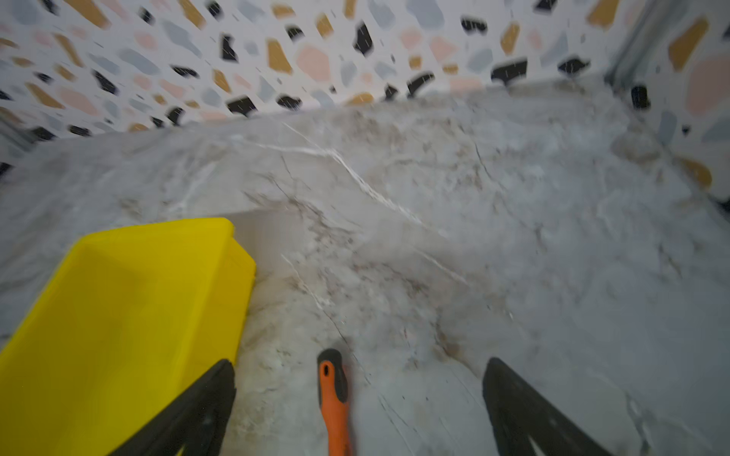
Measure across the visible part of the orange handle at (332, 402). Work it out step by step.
Real size ≈ 2.4 cm
Edge pixels: (319, 403), (349, 401)
Size in the image = √((349 − 319)² + (403 − 401)²) = 30 px
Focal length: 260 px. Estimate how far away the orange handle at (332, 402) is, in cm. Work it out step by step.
Depth = focal length × real size ÷ size in the image = 260 × 2.4 ÷ 30 = 20.8 cm
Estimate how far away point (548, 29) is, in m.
0.387
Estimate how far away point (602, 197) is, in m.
0.288
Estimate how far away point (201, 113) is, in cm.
52.5
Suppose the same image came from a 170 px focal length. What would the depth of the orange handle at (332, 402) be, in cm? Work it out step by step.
Depth = focal length × real size ÷ size in the image = 170 × 2.4 ÷ 30 = 13.6 cm
